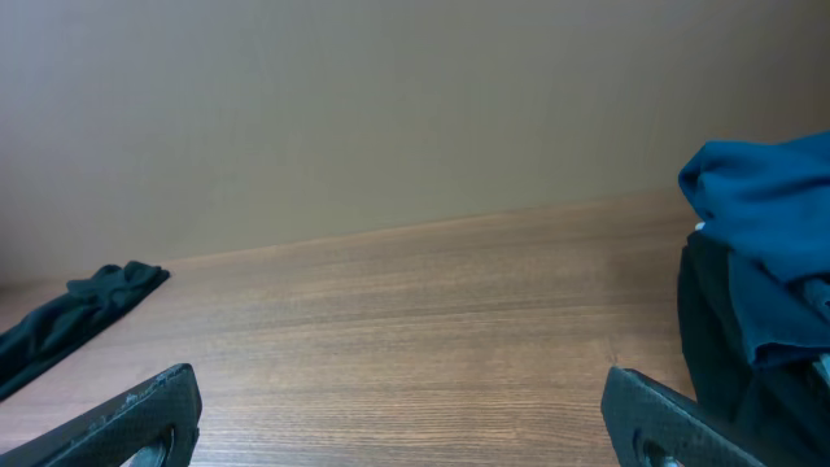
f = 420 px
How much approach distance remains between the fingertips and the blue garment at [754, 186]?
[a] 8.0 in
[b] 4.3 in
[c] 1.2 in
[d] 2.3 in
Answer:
a
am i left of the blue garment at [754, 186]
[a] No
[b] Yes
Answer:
b
